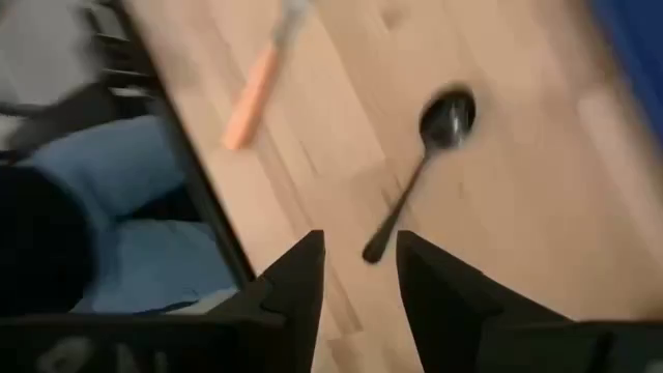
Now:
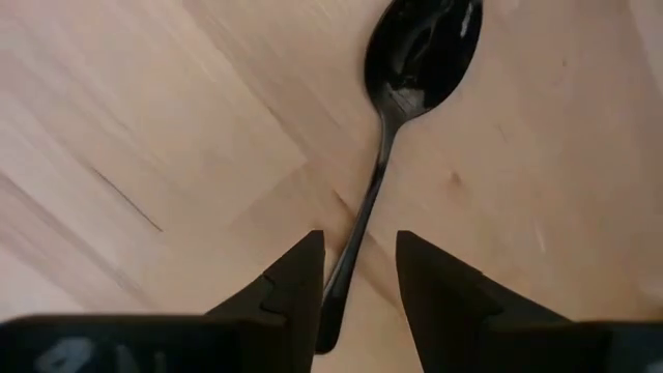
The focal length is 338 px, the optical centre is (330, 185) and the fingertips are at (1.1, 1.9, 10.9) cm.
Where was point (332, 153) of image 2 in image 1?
[398, 157]
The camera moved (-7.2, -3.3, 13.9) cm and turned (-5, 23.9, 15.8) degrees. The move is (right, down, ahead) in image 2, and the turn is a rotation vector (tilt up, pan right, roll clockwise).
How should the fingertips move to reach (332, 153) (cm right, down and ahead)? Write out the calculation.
In image 1: (398, 157)
Lens distortion: small
Corrected for the turn = (398, 157) rotated by (5, -23.9, -15.8) degrees = (242, 128)
Shift in x = 242 - 332 = -90 px
Pixels from centre = 242 - 330 = -88 px
Depth = (focal length * move right - pixels from centre * move ahead) / shift = (338 * (-7.2) - (-88) * 13.9) / (-90) = (-2433.6 - (-1223.2)) / (-90) = -1210.4 / (-90) = 13.4 cm
Right of the camera = (x - centre x) * depth / focal length = (332 - 330) * 13.4 / 338 = 0.1 cm
Down from the camera = (y - centre y) * depth / focal length = (153 - 185) * 13.4 / 338 = -1.3 cm
Offset = (right, down, depth) - fingertips = (0.1, -1.3, 13.4) - (1.1, 1.9, 10.9) = (-1.0, -3.2, 2.5) cm
Between the fingers? no
